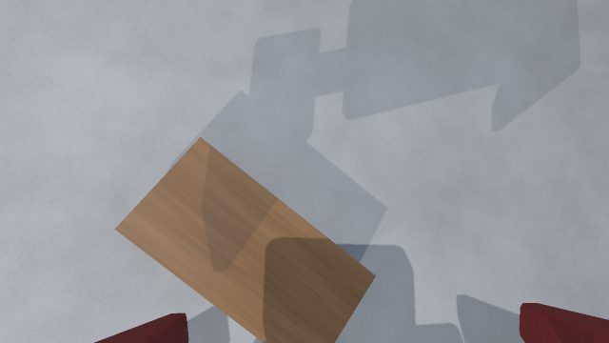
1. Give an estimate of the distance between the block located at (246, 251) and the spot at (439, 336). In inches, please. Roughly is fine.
4 in.
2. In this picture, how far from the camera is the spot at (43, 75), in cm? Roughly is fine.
14 cm.
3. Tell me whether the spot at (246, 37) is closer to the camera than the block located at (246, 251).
No.
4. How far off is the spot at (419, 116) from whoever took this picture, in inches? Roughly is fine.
7 in.
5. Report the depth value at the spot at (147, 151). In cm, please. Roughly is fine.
14 cm.
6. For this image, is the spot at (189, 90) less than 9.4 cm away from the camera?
No.
